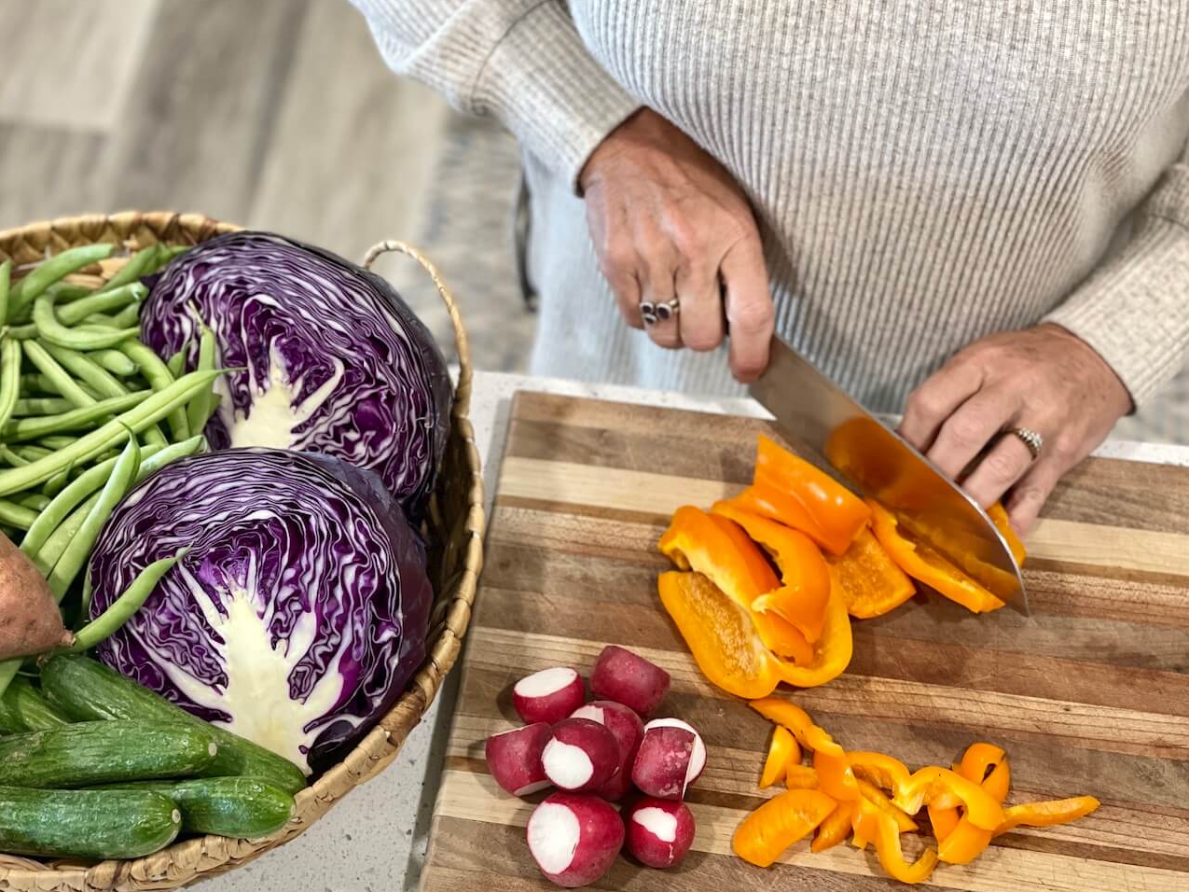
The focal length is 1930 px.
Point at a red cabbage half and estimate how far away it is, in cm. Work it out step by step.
Position in the image: (270, 597)
Opposite edges: (114, 513), (413, 673)
Apparent span = sqrt((413 - 114)**2 + (673 - 513)**2) = 339 px
True span ~ 14.6 cm
Distance from the camera = focal length * true span / apparent span = 1930 * 14.6 / 339 = 83.1 cm
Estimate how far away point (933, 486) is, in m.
0.942
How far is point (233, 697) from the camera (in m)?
0.830
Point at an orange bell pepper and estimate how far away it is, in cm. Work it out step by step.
Position in the image: (730, 572)
Opposite edges: (677, 510), (808, 659)
Apparent span = sqrt((808 - 677)**2 + (659 - 510)**2) = 198 px
True span ~ 9.4 cm
Distance from the camera = focal length * true span / apparent span = 1930 * 9.4 / 198 = 91.6 cm
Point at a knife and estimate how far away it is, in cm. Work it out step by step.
Position in the image: (889, 471)
Opposite edges: (768, 365), (1026, 594)
Apparent span = sqrt((1026 - 768)**2 + (594 - 365)**2) = 345 px
True span ~ 17.3 cm
Distance from the camera = focal length * true span / apparent span = 1930 * 17.3 / 345 = 96.8 cm
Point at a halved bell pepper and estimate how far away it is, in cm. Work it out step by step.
Position in the image: (802, 498)
Opposite edges: (755, 468), (858, 533)
Apparent span = sqrt((858 - 755)**2 + (533 - 468)**2) = 122 px
True span ~ 5.9 cm
Distance from the camera = focal length * true span / apparent span = 1930 * 5.9 / 122 = 93.3 cm
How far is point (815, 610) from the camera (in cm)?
89.9
